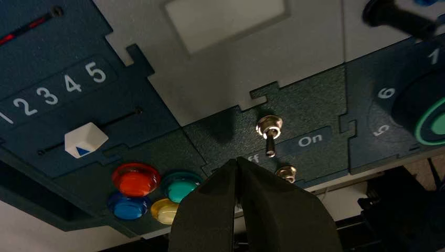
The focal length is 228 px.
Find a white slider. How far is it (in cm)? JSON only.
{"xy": [85, 139], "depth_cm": 11.9}
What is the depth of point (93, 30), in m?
0.099
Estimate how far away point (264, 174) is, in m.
0.107
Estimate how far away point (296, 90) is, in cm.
13.0
